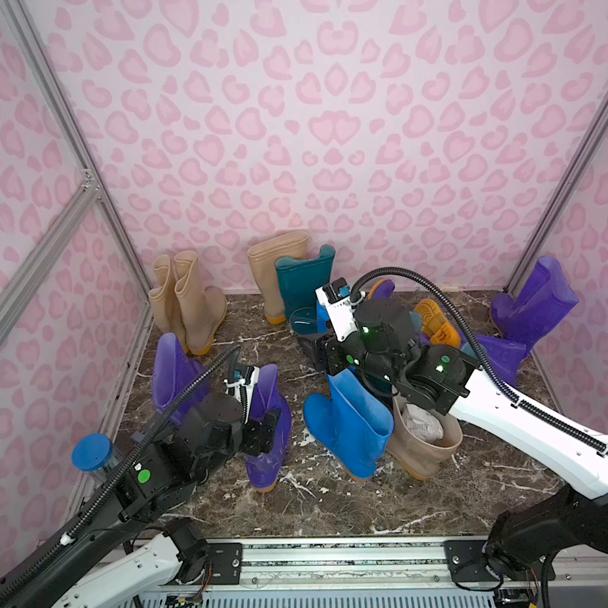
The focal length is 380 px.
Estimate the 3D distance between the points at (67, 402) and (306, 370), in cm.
58.1
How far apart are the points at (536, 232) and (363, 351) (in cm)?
82.6
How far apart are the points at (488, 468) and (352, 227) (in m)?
0.71
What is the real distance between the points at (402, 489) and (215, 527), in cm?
41.2
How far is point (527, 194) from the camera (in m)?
1.02
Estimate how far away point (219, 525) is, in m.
0.80
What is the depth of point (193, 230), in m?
1.10
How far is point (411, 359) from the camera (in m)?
0.51
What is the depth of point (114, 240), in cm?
107.0
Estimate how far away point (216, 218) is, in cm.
107.0
